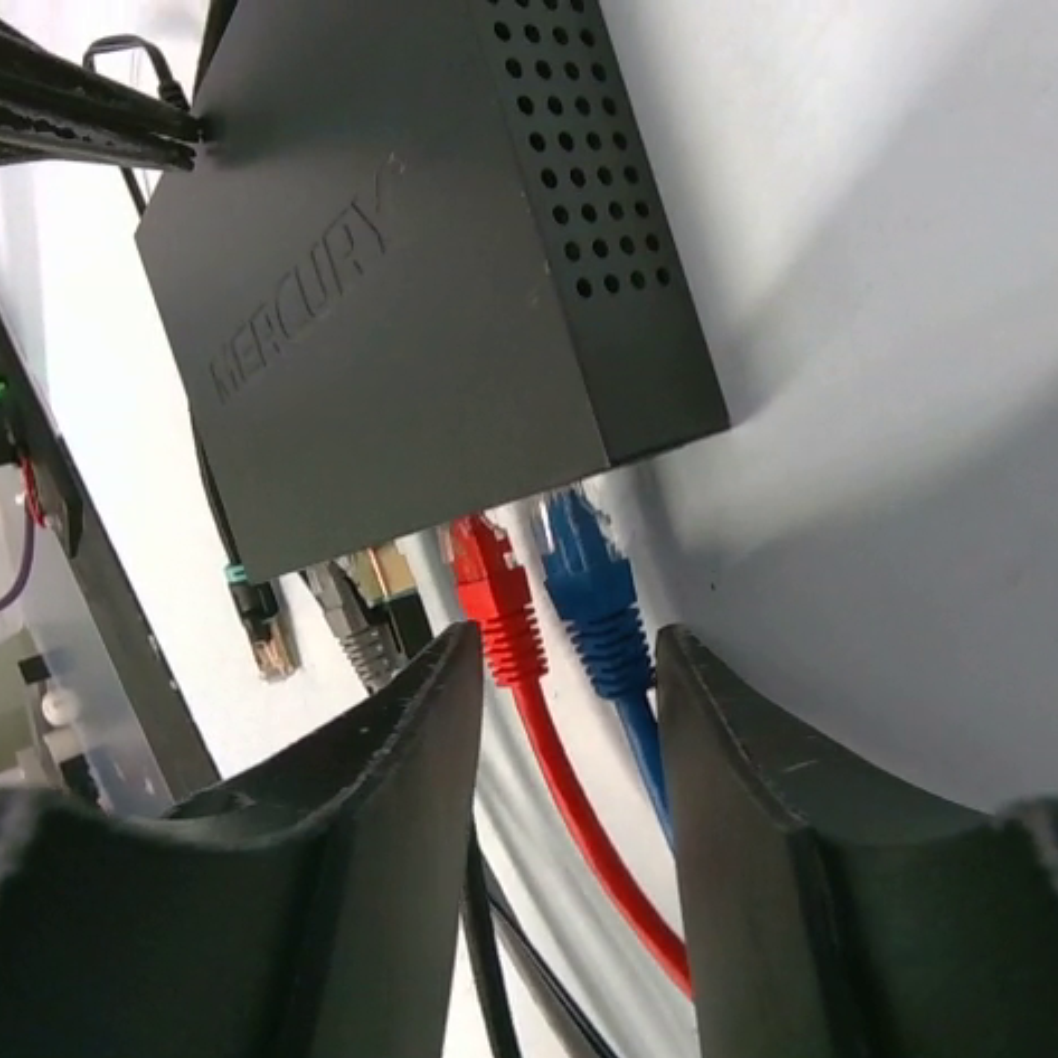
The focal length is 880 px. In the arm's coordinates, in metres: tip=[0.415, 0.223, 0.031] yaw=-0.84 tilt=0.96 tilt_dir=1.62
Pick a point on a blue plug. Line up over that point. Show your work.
Blue plug: at (596, 593)
Spot straight below the gripper: (569, 641)
Gap right in the image ≈ 0.007 m
Gap up in the image ≈ 0.010 m
Image right, in the arm's axes = (cos(yaw), sin(yaw)) = (cos(-0.84), sin(-0.84)) = (0.667, -0.745)
Image up, in the arm's axes = (-sin(yaw), cos(yaw)) = (0.745, 0.667)
Move = gap right * image right + gap up * image up = 0.007 * (0.667, -0.745) + 0.010 * (0.745, 0.667) = (0.012, 0.001) m
New position = tip + move = (0.415, 0.223) + (0.012, 0.001) = (0.427, 0.224) m
Length of the move = sqrt(0.012^2 + 0.001^2) = 0.012 m
Already lined up (within 0.02 m)? 0.012 < 0.02, so yes
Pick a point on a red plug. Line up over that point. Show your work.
Red plug: at (495, 593)
Spot straight below the gripper: (569, 641)
Gap right in the image ≈ -0.023 m
Gap up in the image ≈ 0.002 m
Image right, in the arm's axes = (cos(yaw), sin(yaw)) = (cos(-0.84), sin(-0.84)) = (0.667, -0.745)
Image up, in the arm's axes = (-sin(yaw), cos(yaw)) = (0.745, 0.667)
Move = gap right * image right + gap up * image up = -0.023 * (0.667, -0.745) + 0.002 * (0.745, 0.667) = (-0.014, 0.018) m
New position = tip + move = (0.415, 0.223) + (-0.014, 0.018) = (0.401, 0.241) m
Length of the move = sqrt((-0.014)^2 + 0.018^2) = 0.023 m
Already lined up (within 0.02 m)? 0.023 >= 0.02, so no
